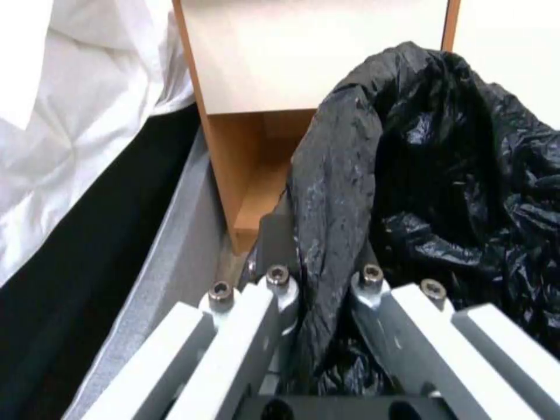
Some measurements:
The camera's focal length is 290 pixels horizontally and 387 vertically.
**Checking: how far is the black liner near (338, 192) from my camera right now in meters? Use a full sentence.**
The picture puts the black liner near (338, 192) at a depth of 0.109 metres.

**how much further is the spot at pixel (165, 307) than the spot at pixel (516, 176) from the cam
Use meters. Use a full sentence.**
Seen from the camera, the spot at pixel (165, 307) lies further off than the spot at pixel (516, 176) by about 0.266 metres.

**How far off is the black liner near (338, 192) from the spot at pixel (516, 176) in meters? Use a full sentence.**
The vector from the spot at pixel (516, 176) to the black liner near (338, 192) has a length of 0.123 metres.

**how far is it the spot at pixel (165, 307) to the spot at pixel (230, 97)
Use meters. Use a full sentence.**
In the real scene, the spot at pixel (165, 307) and the spot at pixel (230, 97) are separated by 0.270 metres, point to point.

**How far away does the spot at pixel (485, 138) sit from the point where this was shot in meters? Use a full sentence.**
The spot at pixel (485, 138) appears at a camera distance of 0.163 metres.

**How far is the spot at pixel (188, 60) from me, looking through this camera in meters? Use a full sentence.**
Measured from the camera, the spot at pixel (188, 60) is 0.459 metres away.

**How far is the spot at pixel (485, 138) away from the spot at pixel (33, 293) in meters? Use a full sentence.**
Taking depth into account, the spot at pixel (485, 138) and the spot at pixel (33, 293) are 0.405 metres apart.

